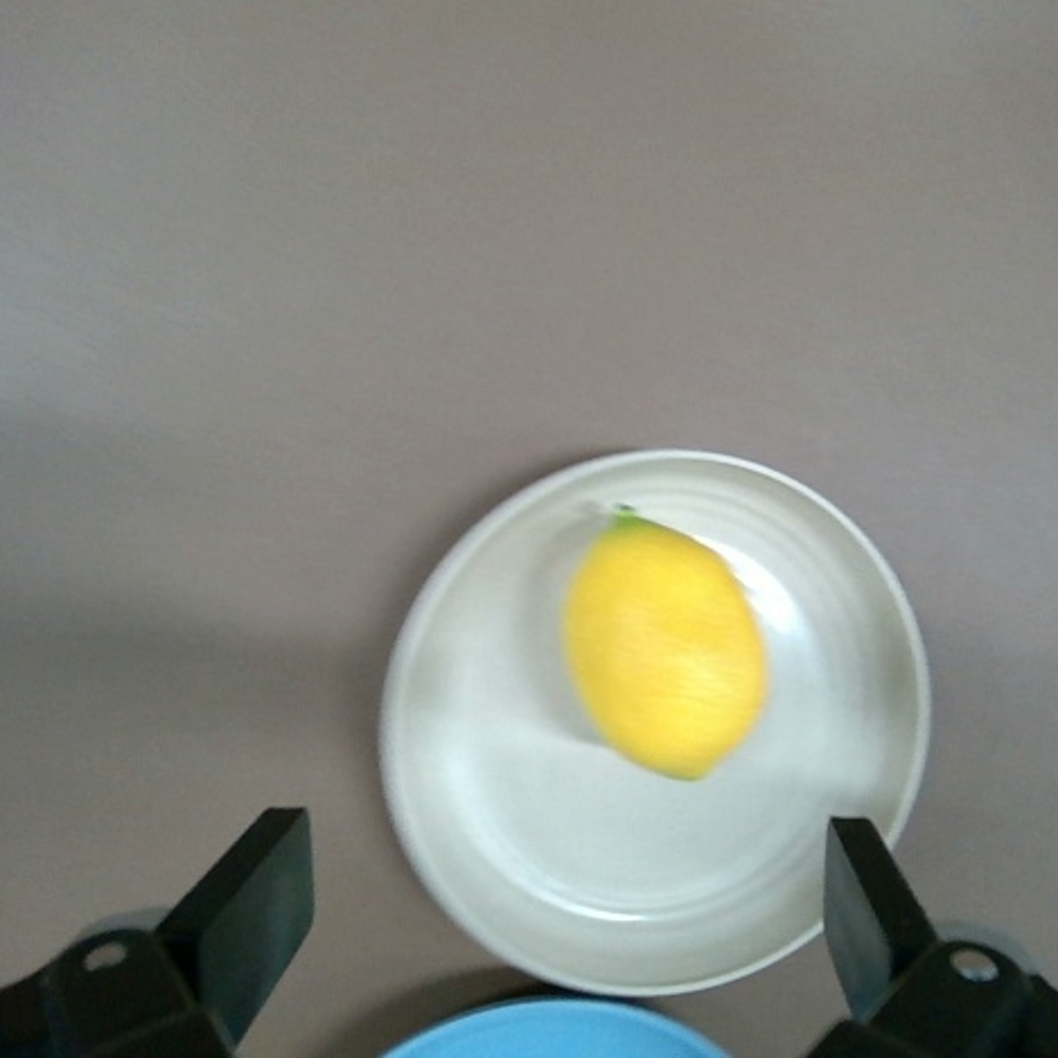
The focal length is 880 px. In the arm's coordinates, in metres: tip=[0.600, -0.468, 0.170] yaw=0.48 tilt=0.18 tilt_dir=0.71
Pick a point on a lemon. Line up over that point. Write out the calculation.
Lemon: pixel (659, 628)
Going straight down, the gripper lands at: (528, 692)
Offset right in the image ≈ 0.037 m
Offset up in the image ≈ 0.027 m
Image right, in the arm's axes = (cos(yaw), sin(yaw)) = (cos(0.48), sin(0.48)) = (0.887, 0.462)
Image up, in the arm's axes = (-sin(yaw), cos(yaw)) = (-0.462, 0.887)
Move = offset right · image right + offset up · image up = 0.037 · (0.887, 0.462) + 0.027 · (-0.462, 0.887) = (0.020, 0.041) m
Target = tip + move = (0.600, -0.468) + (0.020, 0.041) = (0.620, -0.427) m
Distance to move = √(0.020² + 0.041²) = 0.046 m
Lined up already (within 0.02 m)? 0.046 ≥ 0.02, so no
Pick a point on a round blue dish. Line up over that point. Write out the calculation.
Round blue dish: pixel (540, 1025)
Going straight down, the gripper lands at: (528, 692)
Offset right in the image ≈ 0.001 m
Offset up in the image ≈ -0.115 m
Image right, in the arm's axes = (cos(yaw), sin(yaw)) = (cos(0.48), sin(0.48)) = (0.887, 0.462)
Image up, in the arm's axes = (-sin(yaw), cos(yaw)) = (-0.462, 0.887)
Move = offset right · image right + offset up · image up = 0.001 · (0.887, 0.462) + (-0.115) · (-0.462, 0.887) = (0.054, -0.102) m
Target = tip + move = (0.600, -0.468) + (0.054, -0.102) = (0.654, -0.570) m
Distance to move = √(0.054² + (-0.102)²) = 0.115 m
Lined up already (within 0.02 m)? 0.115 ≥ 0.02, so no
